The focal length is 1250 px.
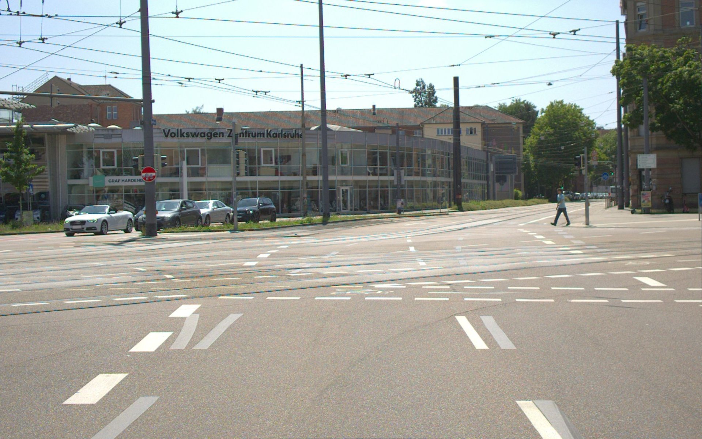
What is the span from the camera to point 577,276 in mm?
21201

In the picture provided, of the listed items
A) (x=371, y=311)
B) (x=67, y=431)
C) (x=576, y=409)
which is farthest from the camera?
(x=371, y=311)

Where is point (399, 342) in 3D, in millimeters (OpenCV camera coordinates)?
(520, 1311, 12924)

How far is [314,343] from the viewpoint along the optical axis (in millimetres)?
12887

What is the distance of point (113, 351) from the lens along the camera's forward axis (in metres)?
12.3

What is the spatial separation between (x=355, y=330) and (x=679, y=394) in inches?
188

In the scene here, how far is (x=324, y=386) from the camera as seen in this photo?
33.2 feet

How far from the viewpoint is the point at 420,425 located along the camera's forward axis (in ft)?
28.1

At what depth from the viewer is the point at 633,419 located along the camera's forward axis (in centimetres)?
874

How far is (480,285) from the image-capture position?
1919cm

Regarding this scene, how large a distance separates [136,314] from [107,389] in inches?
207

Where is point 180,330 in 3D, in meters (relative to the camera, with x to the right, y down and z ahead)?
(-1.84, 1.26, 13.77)

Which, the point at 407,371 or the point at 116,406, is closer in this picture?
the point at 116,406

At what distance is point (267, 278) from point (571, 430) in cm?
1311

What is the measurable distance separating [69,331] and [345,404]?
536 centimetres

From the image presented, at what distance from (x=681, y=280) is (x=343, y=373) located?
10913mm

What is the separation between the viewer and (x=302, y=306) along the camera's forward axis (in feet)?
54.0

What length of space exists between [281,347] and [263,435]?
434 cm

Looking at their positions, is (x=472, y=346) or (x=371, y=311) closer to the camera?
(x=472, y=346)

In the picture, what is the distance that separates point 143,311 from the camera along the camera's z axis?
15.8 meters

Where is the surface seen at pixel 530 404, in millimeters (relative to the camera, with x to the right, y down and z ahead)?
(1350, 1399, 9298)

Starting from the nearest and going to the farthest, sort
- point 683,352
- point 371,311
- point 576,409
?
1. point 576,409
2. point 683,352
3. point 371,311

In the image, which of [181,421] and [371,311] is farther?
[371,311]
